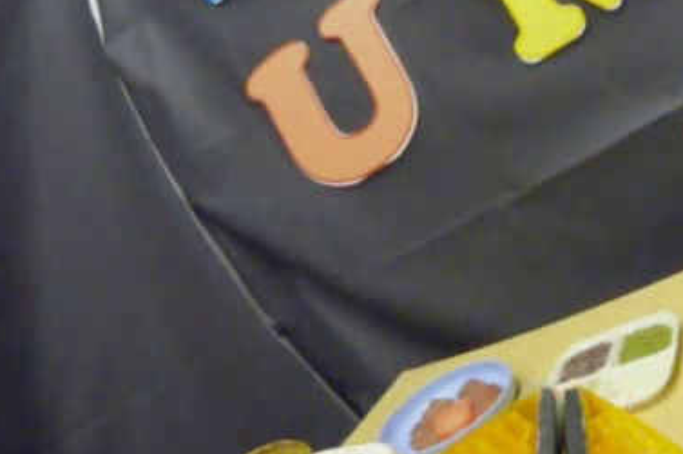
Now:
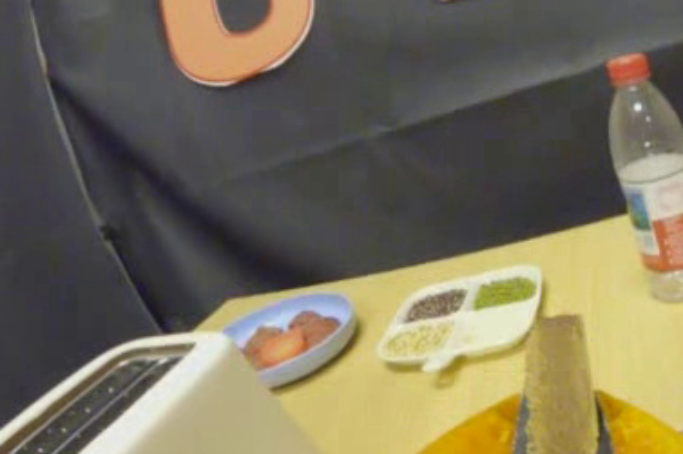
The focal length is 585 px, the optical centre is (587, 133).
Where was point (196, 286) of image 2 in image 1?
[373, 364]
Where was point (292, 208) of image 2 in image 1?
[448, 278]
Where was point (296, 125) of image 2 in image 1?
[432, 203]
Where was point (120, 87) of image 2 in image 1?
[258, 203]
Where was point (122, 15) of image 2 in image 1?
[240, 136]
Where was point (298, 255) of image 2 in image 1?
[460, 322]
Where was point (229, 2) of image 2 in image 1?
[335, 106]
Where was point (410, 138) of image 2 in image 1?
[542, 196]
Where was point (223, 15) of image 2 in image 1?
[333, 119]
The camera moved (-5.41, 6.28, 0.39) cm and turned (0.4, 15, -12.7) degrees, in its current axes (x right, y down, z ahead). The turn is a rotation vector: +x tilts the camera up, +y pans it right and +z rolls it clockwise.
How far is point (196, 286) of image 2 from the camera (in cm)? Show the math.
Match in image 1: (373, 364)
Lens distortion: too large to triangulate
Depth by eye ≈ 79.8 cm
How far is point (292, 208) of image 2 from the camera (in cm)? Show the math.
Match in image 1: (448, 278)
Lens distortion: too large to triangulate
Depth by eye ≈ 79.8 cm
